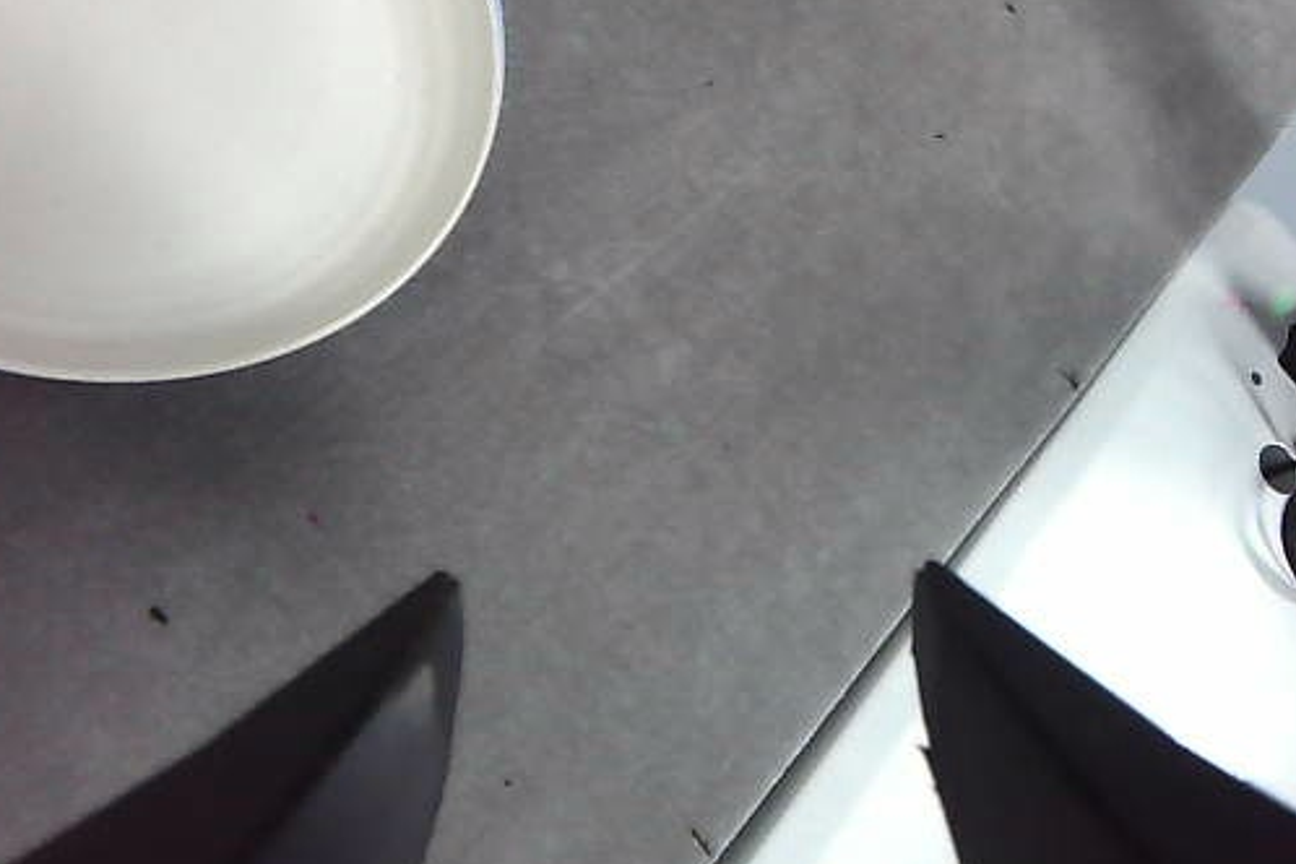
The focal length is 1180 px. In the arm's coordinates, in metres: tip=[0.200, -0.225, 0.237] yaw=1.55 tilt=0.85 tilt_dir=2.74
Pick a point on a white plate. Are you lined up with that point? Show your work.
White plate: pixel (128, 35)
Spot straight below the gripper: (376, 749)
Error right in the picture: about -0.086 m
Error up in the picture: about 0.172 m
Picture right, in the arm's axes = (cos(yaw), sin(yaw)) = (cos(1.55), sin(1.55)) = (0.021, 1.000)
Picture up, in the arm's axes = (-sin(yaw), cos(yaw)) = (-1.000, 0.021)
Move = error right * picture right + error up * picture up = -0.086 * (0.021, 1.000) + 0.172 * (-1.000, 0.021) = (-0.174, -0.082) m
New position = tip + move = (0.200, -0.225) + (-0.174, -0.082) = (0.026, -0.307) m
Length of the move = sqrt((-0.174)^2 + (-0.082)^2) = 0.192 m
Lined up (within 0.02 m)? 0.192 >= 0.02, so no
